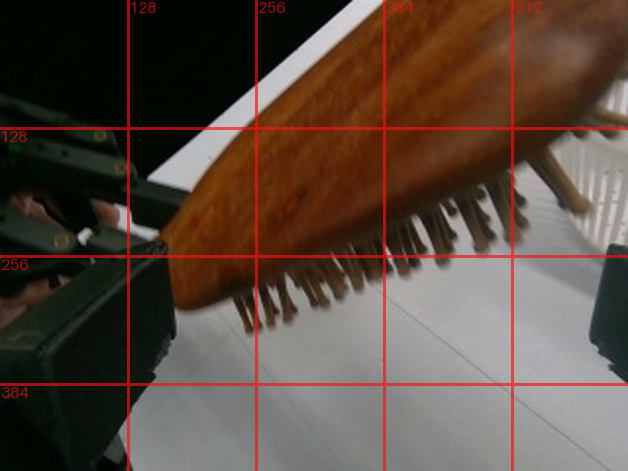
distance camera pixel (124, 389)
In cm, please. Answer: ~7.4 cm.
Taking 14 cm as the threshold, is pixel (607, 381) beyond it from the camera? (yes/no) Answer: Yes.
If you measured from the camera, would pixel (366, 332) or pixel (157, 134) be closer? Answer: Pixel (366, 332).
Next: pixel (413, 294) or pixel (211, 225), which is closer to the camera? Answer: Pixel (211, 225).
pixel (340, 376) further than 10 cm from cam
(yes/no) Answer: Yes.
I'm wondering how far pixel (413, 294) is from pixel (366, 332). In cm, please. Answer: ~4.0 cm.
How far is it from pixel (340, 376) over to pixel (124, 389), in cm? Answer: ~21.3 cm.
